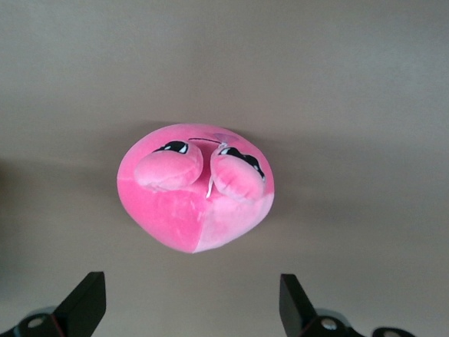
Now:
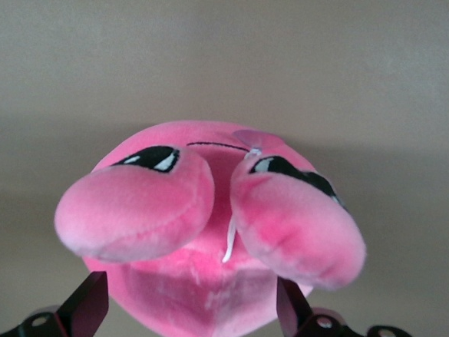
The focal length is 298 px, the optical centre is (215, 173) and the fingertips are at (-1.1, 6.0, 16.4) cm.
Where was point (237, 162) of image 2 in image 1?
[214, 149]
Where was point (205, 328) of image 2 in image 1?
[197, 235]
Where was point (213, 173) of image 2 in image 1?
[202, 154]
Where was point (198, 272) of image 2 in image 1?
[194, 203]
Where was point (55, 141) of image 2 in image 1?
[95, 131]
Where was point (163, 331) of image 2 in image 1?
[173, 240]
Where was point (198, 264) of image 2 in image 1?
[194, 199]
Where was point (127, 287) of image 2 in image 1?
[155, 214]
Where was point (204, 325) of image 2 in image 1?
[196, 232]
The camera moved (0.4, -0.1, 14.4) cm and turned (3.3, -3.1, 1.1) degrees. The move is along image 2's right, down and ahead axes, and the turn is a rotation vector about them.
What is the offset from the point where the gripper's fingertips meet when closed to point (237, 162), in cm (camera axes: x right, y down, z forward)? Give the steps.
In image 1: (214, 149)
Lens distortion: small
Without the rotation = (214, 149) rotated by (-3.3, 3.1, -1.1) degrees = (230, 166)
Disparity in x = 230 - 237 = -7 px, too small to triangulate
Depth by eye ~ 15.8 cm
Right of the camera = (x - centre x) * depth / focal length = (237 - 215) * 15.8 / 298 = 1.2 cm
Down from the camera = (y - centre y) * depth / focal length = (162 - 173) * 15.8 / 298 = -0.6 cm
From the fingertips = (right, down, depth) - fingertips = (1.2, -0.6, 15.8) - (-1.1, 6.0, 16.4) = (2.3, -6.6, -0.6) cm
Between the fingers? no
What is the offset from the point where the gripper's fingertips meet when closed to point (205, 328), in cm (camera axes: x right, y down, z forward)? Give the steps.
In image 1: (197, 235)
Lens distortion: small
Without the rotation = (197, 235) rotated by (-3.3, 3.1, -1.1) degrees = (214, 253)
Disparity in y = 253 - 328 = -75 px
Pixels from centre = 253 - 173 = 80 px
Depth = (focal length * move down - pixels from centre * move ahead) / disparity = (298 * (-0.1) - 80 * 14.4) / (-75) = (-29.8 - 1152) / (-75) = -1181.8 / (-75) = 15.8 cm
Right of the camera = (x - centre x) * depth / focal length = (205 - 215) * 15.8 / 298 = -0.5 cm
Down from the camera = (y - centre y) * depth / focal length = (328 - 173) * 15.8 / 298 = 8.2 cm
From the fingertips = (right, down, depth) - fingertips = (-0.5, 8.2, 15.8) - (-1.1, 6.0, 16.4) = (0.6, 2.2, -0.6) cm
Between the fingers? no
